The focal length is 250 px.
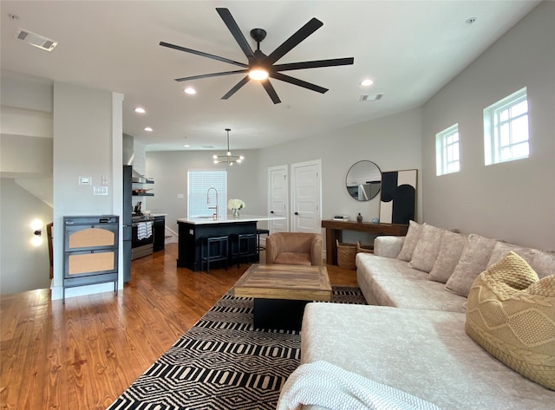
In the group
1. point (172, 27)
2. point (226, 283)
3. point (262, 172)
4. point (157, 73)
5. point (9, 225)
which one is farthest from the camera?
point (262, 172)

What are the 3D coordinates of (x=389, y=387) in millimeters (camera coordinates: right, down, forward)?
(385, 627, 868)

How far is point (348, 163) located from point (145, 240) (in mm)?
4786

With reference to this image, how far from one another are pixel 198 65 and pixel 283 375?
3053mm

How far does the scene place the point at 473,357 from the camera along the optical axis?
46.3 inches

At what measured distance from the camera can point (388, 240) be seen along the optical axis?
3.46m

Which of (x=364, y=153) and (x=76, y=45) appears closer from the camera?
(x=76, y=45)

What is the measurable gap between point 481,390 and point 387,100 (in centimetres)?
378

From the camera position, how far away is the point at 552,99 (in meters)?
1.82

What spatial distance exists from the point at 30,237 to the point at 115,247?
2.87 meters

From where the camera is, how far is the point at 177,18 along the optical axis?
2.10 m

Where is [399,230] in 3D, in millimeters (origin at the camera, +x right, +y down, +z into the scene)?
(1899, 392, 3949)

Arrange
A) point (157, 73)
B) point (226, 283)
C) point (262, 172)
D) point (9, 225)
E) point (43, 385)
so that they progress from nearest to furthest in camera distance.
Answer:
point (43, 385)
point (157, 73)
point (226, 283)
point (9, 225)
point (262, 172)

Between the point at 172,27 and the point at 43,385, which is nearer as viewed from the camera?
the point at 43,385

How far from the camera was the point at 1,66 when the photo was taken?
2.86m

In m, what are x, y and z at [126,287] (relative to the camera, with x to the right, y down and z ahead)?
(-2.20, 1.20, 3.68)

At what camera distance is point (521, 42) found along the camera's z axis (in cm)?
212

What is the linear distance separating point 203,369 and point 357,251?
3322 millimetres

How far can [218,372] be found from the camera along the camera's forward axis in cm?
180

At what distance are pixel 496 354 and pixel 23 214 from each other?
6739mm

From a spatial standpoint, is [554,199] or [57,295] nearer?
[554,199]

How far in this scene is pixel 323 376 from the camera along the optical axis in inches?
33.7

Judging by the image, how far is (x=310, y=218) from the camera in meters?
6.02
